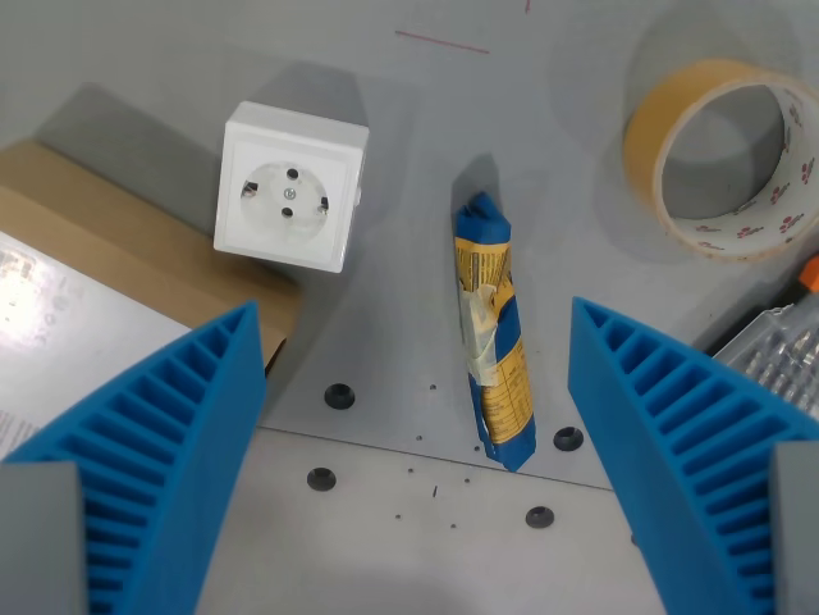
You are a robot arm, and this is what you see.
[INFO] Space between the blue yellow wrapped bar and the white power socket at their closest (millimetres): 52 mm
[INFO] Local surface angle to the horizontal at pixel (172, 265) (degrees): 86°
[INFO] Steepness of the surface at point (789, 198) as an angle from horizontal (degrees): 83°
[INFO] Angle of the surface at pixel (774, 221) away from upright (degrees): 6°
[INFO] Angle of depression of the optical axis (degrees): 65°
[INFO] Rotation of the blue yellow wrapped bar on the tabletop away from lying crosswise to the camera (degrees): 79°
